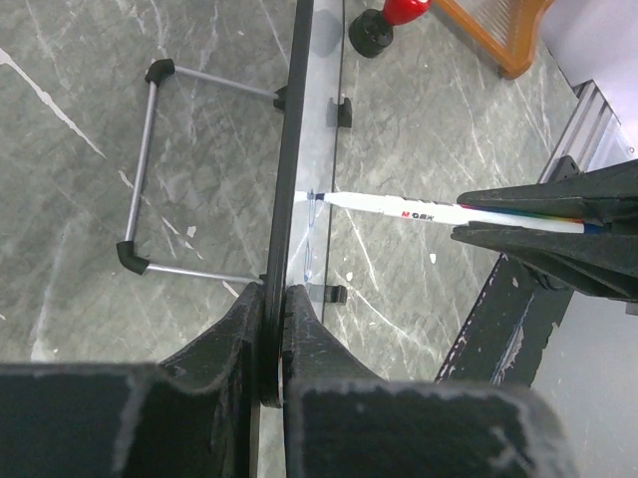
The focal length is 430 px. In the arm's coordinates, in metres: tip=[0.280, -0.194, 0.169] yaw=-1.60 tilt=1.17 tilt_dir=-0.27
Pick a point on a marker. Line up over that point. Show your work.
Marker: at (441, 213)
Spot straight below the gripper: (167, 313)
Offset right in the image ≈ 0.084 m
Offset up in the image ≈ 0.040 m
Image right, in the arm's axes = (cos(yaw), sin(yaw)) = (cos(-1.60), sin(-1.60)) = (-0.029, -1.000)
Image up, in the arm's axes = (-sin(yaw), cos(yaw)) = (1.000, -0.029)
Move = offset right · image right + offset up · image up = 0.084 · (-0.029, -1.000) + 0.040 · (1.000, -0.029) = (0.038, -0.085) m
Goal = tip + move = (0.280, -0.194) + (0.038, -0.085) = (0.318, -0.279) m
Distance to move = √(0.038² + (-0.085)²) = 0.093 m
Already lined up (within 0.02 m)? 0.093 ≥ 0.02, so no
